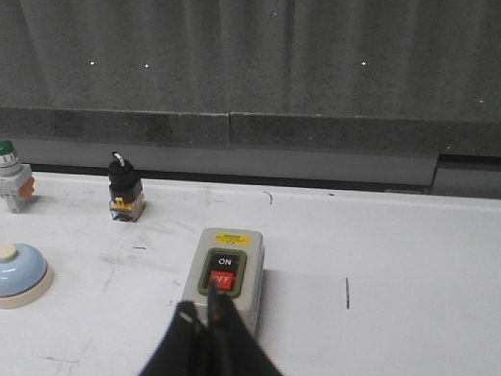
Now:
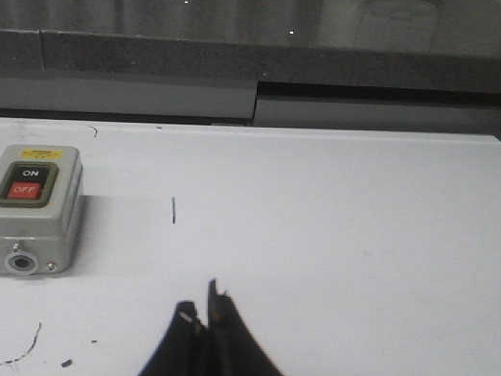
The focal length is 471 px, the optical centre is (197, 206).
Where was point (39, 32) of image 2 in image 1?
[228, 114]
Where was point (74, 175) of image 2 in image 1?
[259, 261]
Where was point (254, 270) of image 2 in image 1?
[432, 371]
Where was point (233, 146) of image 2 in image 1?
[409, 218]
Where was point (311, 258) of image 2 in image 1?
[496, 365]
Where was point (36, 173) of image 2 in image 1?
[229, 261]
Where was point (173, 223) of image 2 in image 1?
[348, 308]
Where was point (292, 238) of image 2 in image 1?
[475, 338]
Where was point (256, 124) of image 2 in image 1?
[434, 191]
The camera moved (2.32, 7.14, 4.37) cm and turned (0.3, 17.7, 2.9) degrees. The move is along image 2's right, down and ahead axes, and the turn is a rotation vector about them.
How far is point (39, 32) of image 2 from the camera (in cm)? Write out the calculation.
Match in image 1: (228, 114)
Lens distortion: small
Without the rotation = (228, 114) rotated by (-0.3, -17.7, -2.9) degrees = (75, 116)
Parallax in y = 116 - 32 = 84 px
Pixels from centre = 116 - 206 = -90 px
Depth = (focal length * move down - pixels from centre * move ahead) / parallax = (471 * 7.14 - (-90) * 4.37) / 84 = (3362.94 - (-393.3)) / 84 = 3756.24 / 84 = 44.7 cm
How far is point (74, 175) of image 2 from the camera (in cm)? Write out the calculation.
Match in image 1: (259, 261)
Lens distortion: small
Without the rotation = (259, 261) rotated by (-0.3, -17.7, -2.9) degrees = (115, 264)
Parallax in y = 264 - 175 = 89 px
Pixels from centre = 264 - 206 = 58 px
Depth = (focal length * move down - pixels from centre * move ahead) / parallax = (471 * 7.14 - 58 * 4.37) / 89 = (3362.94 - 253.46) / 89 = 3109.48 / 89 = 34.9 cm
